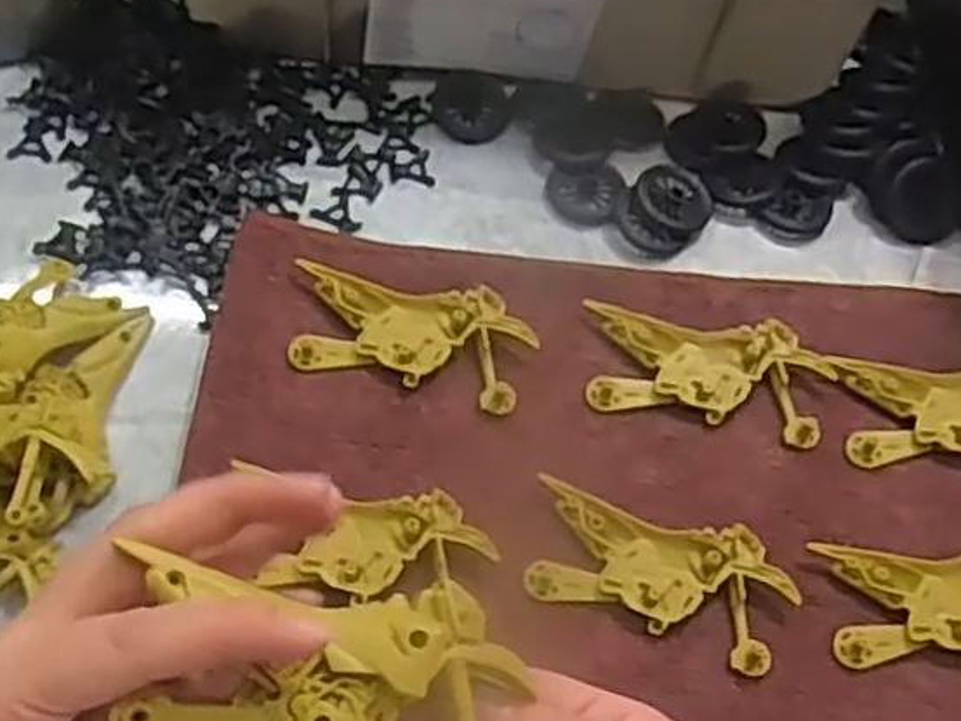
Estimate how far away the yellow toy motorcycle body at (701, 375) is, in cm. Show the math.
Edges: (585, 397), (819, 424)
True size ≈ 10.1 cm
Apparent size = √((819 - 585)² + (424 - 397)²) = 236 px
Focal length ≈ 1070 px
Distance from the camera = focal length · true size / apparent size = 1070 · 10.1 / 236 = 45.8 cm
